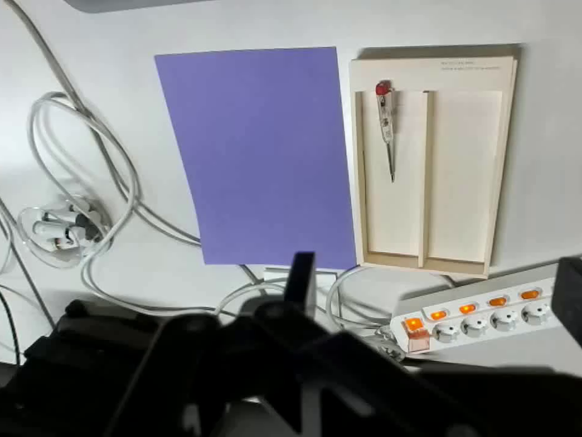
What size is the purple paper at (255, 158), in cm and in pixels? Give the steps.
Physical size ≈ 32.6 cm
Endpoints: (245, 50), (265, 263)
Size in the image = √((265 - 245)² + (263 - 50)²) = 214 px
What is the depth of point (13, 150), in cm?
72.6
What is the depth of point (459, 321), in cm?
65.0
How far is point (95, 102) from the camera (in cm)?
65.2
